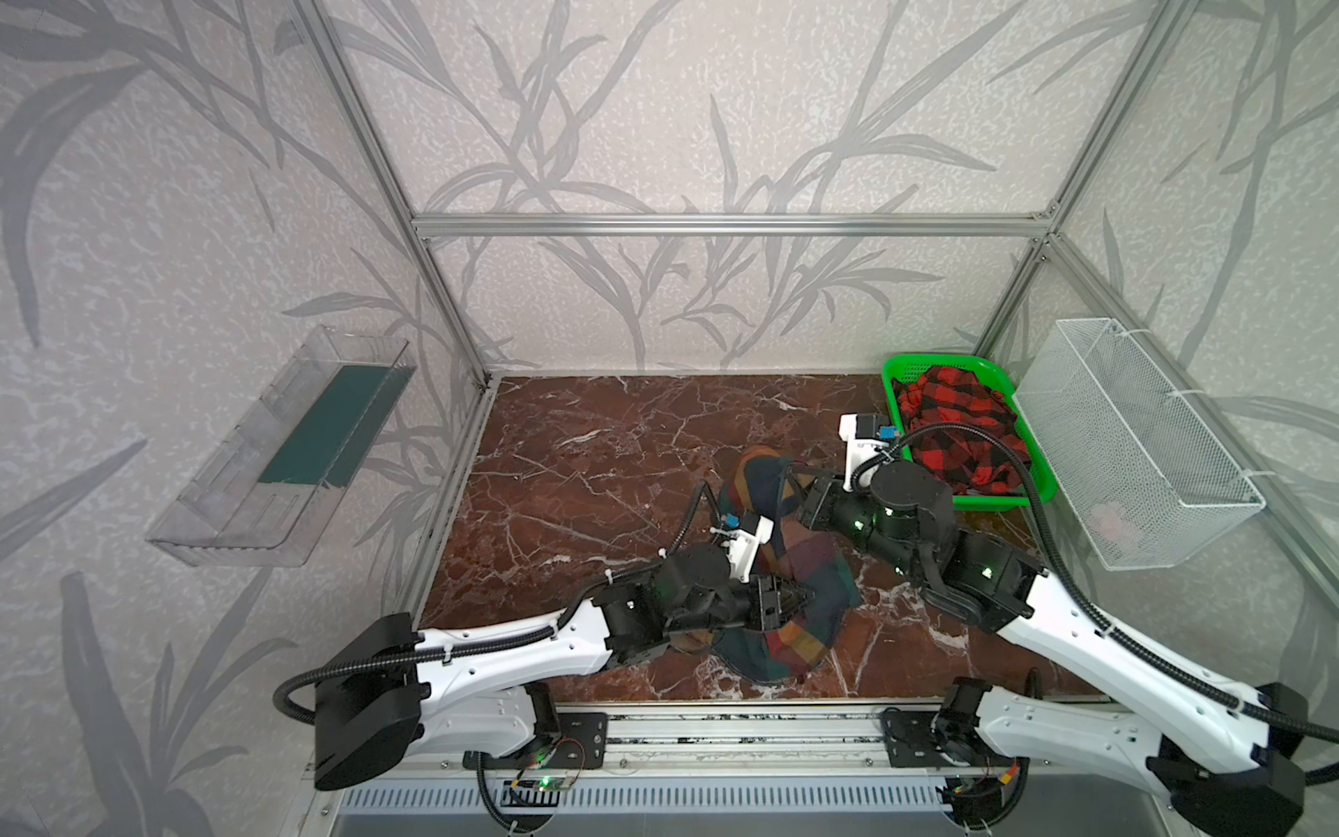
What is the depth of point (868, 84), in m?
0.814
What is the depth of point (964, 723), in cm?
63.9
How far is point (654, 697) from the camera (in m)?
0.799
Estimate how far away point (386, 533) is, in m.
0.928
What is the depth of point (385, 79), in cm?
80.0
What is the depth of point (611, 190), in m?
0.943
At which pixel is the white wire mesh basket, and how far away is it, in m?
(1129, 481), 0.806 m
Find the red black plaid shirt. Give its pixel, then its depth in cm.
(928, 399), 110.4 cm
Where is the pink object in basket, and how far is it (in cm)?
(1109, 519), 75.6 cm
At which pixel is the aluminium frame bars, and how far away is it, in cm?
(1059, 257), 97.0 cm
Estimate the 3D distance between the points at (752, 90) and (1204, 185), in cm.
65.3
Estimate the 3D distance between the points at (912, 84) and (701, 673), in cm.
99.6
